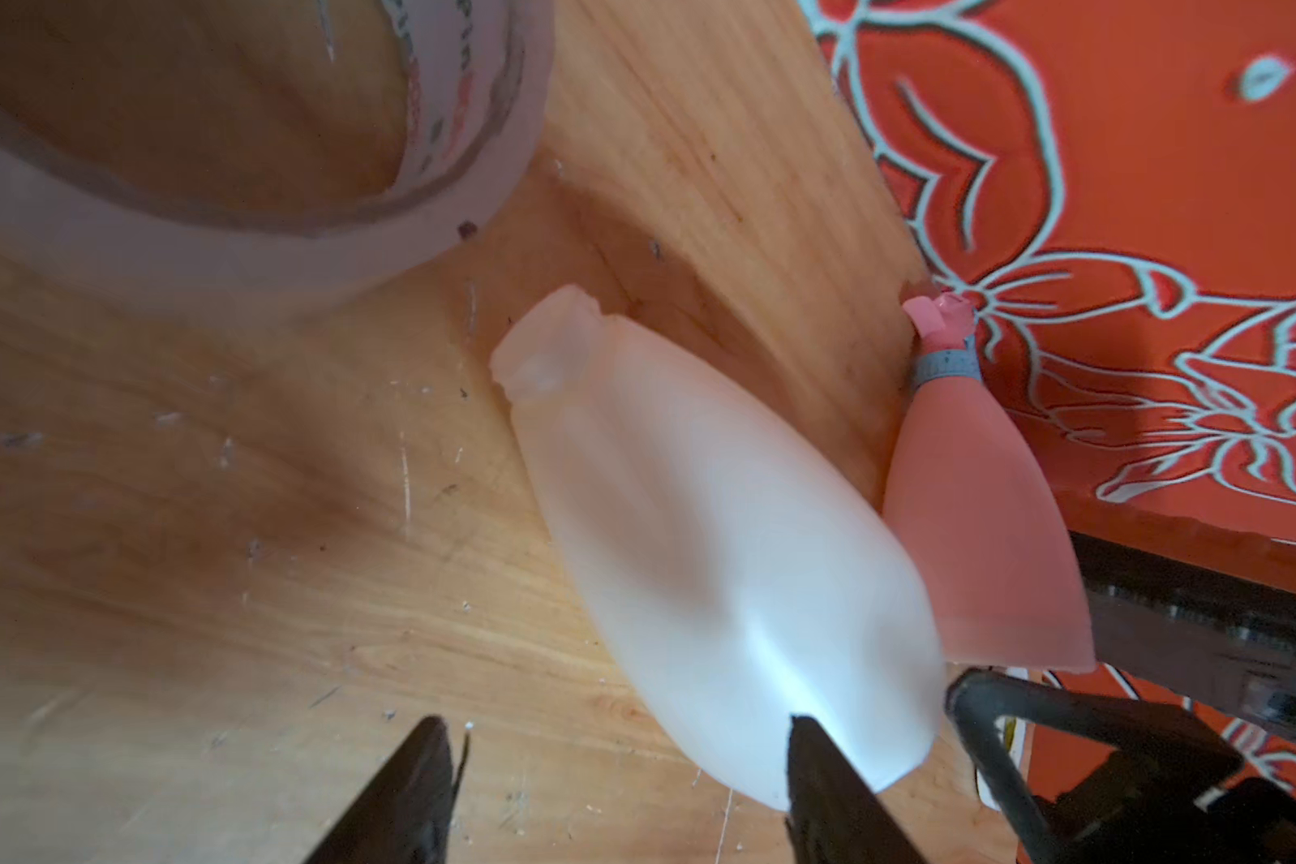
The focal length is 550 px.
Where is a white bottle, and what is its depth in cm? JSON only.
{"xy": [748, 584], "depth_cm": 11.9}
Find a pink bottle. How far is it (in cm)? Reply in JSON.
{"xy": [975, 520], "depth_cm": 24.4}
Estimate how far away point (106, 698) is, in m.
0.094
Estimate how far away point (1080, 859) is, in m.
0.170
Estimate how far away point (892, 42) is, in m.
0.255
